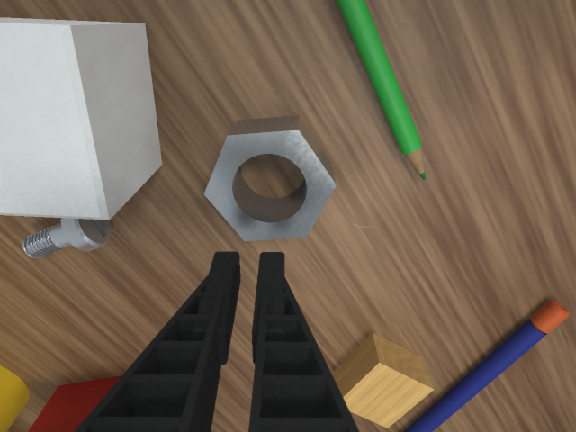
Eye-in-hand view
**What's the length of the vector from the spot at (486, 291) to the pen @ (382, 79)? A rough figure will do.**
11 cm

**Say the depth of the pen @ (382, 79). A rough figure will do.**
12 cm

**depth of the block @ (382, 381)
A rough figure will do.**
17 cm

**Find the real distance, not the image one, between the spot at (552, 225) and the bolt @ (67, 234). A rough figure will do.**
19 cm

